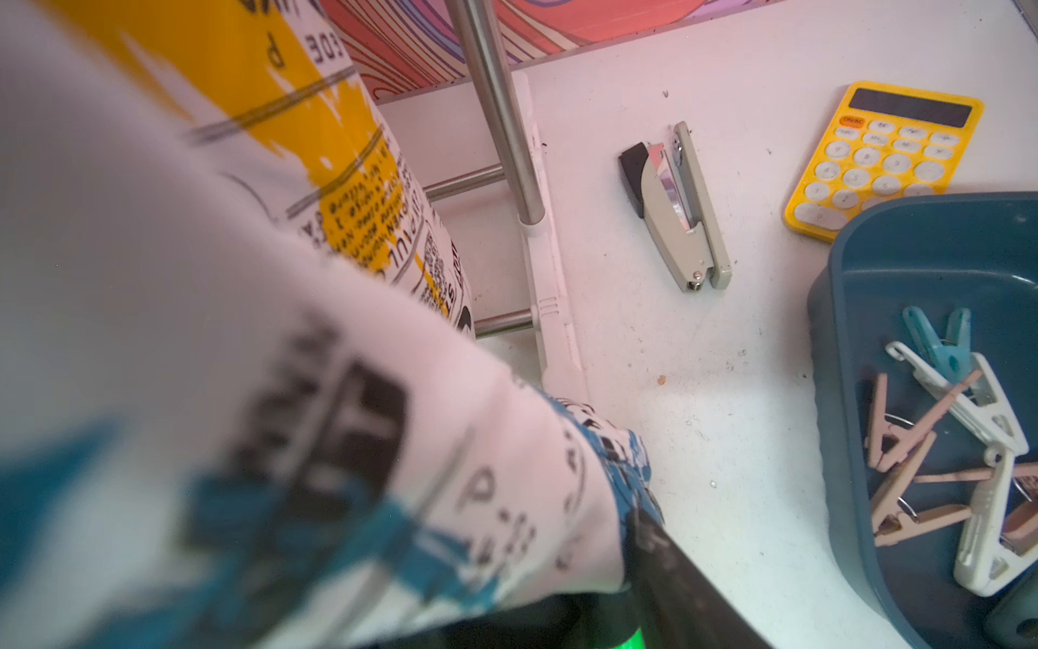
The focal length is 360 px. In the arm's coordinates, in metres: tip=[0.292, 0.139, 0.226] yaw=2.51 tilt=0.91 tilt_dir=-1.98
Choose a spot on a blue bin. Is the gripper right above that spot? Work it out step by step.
Blue bin: at (917, 266)
Spot straight below the gripper: (577, 508)
Offset right in the image ≈ 0.258 m
Offset up in the image ≈ 0.154 m
Image right, in the arm's axes = (cos(yaw), sin(yaw)) = (cos(2.51), sin(2.51)) = (-0.807, 0.590)
Image up, in the arm's axes = (-sin(yaw), cos(yaw)) = (-0.590, -0.807)
Move = offset right × image right + offset up × image up = 0.258 × (-0.807, 0.590) + 0.154 × (-0.590, -0.807) = (-0.299, 0.028) m
New position = tip + move = (0.292, 0.139) + (-0.299, 0.028) = (-0.007, 0.167) m
Length of the move = √((-0.299)² + 0.028²) = 0.300 m
Lined up (within 0.02 m)? 0.300 ≥ 0.02, so no
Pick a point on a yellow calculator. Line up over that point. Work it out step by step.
Yellow calculator: at (892, 147)
Spot straight below the gripper: (577, 508)
Offset right in the image ≈ 0.271 m
Offset up in the image ≈ 0.251 m
Image right, in the arm's axes = (cos(yaw), sin(yaw)) = (cos(2.51), sin(2.51)) = (-0.807, 0.590)
Image up, in the arm's axes = (-sin(yaw), cos(yaw)) = (-0.590, -0.807)
Move = offset right × image right + offset up × image up = 0.271 × (-0.807, 0.590) + 0.251 × (-0.590, -0.807) = (-0.367, -0.043) m
New position = tip + move = (0.292, 0.139) + (-0.367, -0.043) = (-0.075, 0.096) m
Length of the move = √((-0.367)² + (-0.043)²) = 0.370 m
Lined up to begin with (within 0.02 m)? 0.370 ≥ 0.02, so no
